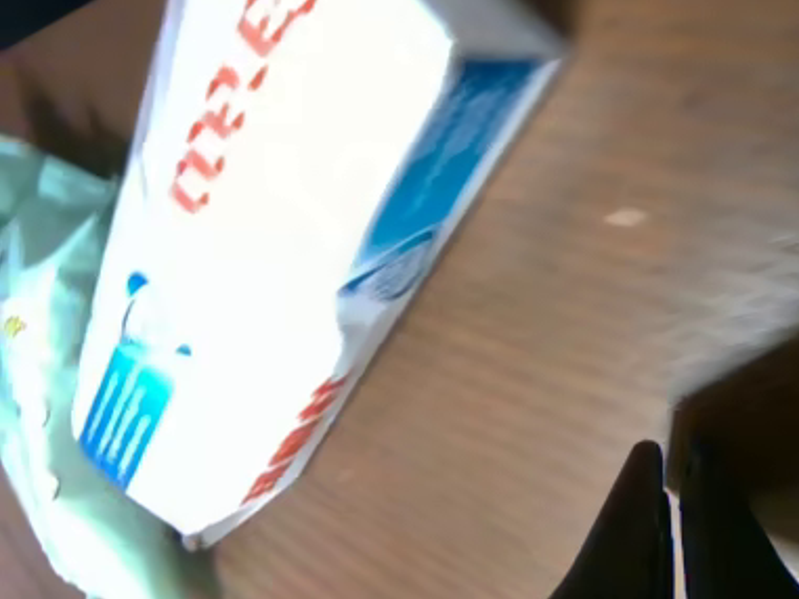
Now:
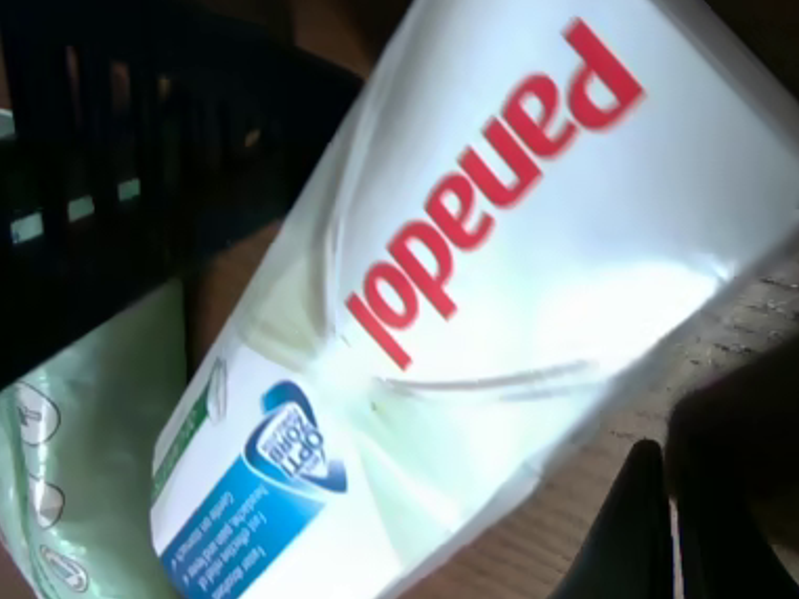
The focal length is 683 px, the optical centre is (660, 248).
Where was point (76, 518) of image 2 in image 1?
[74, 496]
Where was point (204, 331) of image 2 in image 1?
hidden
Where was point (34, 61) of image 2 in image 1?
out of view
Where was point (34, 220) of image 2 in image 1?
out of view
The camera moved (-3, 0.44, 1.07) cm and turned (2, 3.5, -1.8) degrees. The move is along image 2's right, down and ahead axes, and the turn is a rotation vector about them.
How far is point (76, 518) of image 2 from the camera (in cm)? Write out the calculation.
Match in image 1: (74, 496)
Lens distortion: too large to triangulate
Depth by eye ≈ 13.6 cm
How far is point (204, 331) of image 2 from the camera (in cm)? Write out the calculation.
Match in image 1: hidden, so can't triangulate
Depth by eye ≈ 14.9 cm
